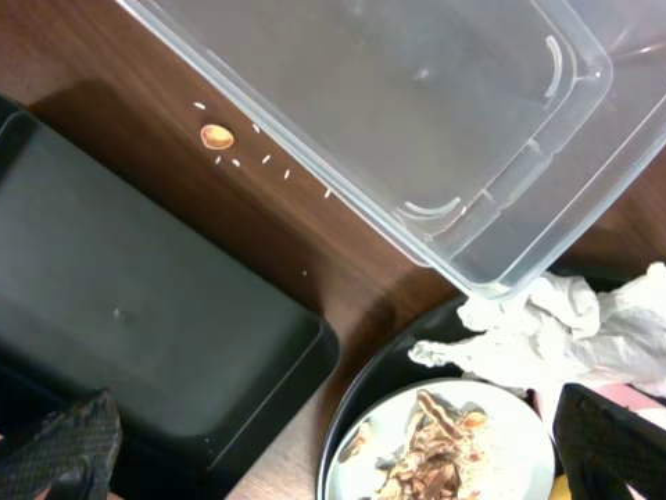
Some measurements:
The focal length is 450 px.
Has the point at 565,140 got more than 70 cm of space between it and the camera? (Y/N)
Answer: N.
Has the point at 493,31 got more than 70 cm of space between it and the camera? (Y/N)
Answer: N.
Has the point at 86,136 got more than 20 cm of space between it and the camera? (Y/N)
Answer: Y.
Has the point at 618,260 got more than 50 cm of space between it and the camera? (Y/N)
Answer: N.
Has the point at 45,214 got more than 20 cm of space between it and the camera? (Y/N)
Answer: Y.
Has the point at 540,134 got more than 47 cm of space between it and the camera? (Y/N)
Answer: N.
